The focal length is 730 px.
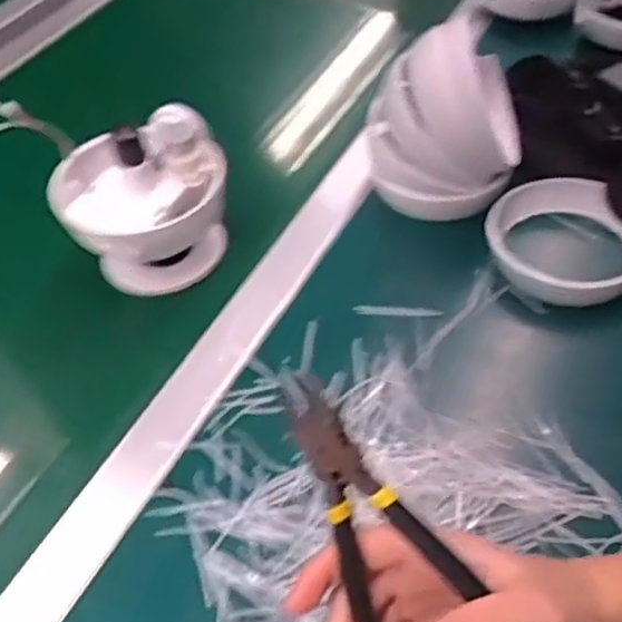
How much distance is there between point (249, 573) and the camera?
1.297 ft

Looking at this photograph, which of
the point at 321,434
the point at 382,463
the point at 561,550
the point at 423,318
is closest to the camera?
the point at 321,434

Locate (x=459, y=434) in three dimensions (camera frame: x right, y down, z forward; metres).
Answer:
(0.093, 0.077, 0.446)

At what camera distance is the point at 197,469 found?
0.445m

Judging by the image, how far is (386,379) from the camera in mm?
473

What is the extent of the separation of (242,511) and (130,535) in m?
0.065

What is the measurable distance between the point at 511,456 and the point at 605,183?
0.247 meters

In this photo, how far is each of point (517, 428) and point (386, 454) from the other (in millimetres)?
85

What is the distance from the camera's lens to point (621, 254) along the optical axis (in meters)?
0.564

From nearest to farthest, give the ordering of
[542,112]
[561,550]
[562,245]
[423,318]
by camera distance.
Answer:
1. [561,550]
2. [423,318]
3. [562,245]
4. [542,112]

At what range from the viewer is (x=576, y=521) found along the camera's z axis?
0.398 m

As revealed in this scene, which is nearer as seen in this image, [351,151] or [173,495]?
[173,495]

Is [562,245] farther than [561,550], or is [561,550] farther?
[562,245]

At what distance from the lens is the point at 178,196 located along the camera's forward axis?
53.0 cm

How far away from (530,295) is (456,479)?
162 millimetres

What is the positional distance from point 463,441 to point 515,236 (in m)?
0.211

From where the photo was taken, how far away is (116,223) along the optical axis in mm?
515

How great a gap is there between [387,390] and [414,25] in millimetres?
565

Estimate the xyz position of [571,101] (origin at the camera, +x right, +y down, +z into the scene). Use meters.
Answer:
(0.232, -0.186, 0.652)

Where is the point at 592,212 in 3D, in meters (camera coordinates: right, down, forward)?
(0.223, -0.078, 0.574)

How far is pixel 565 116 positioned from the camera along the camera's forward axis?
25.36 inches

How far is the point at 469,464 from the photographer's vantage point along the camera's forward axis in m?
0.430

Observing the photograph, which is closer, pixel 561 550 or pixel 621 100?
pixel 561 550
